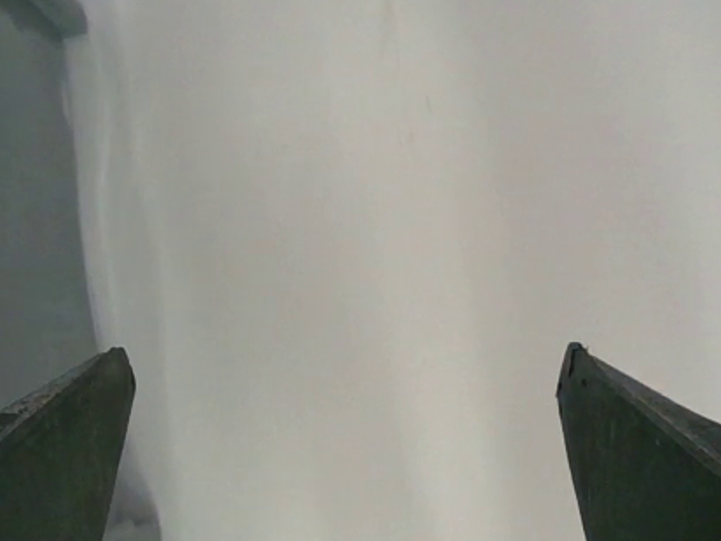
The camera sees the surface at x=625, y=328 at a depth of 43 cm.
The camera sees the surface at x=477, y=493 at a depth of 42 cm.
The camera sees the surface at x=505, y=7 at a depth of 47 cm.
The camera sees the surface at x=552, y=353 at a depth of 43 cm.
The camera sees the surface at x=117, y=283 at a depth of 45 cm.
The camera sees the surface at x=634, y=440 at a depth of 11 cm.
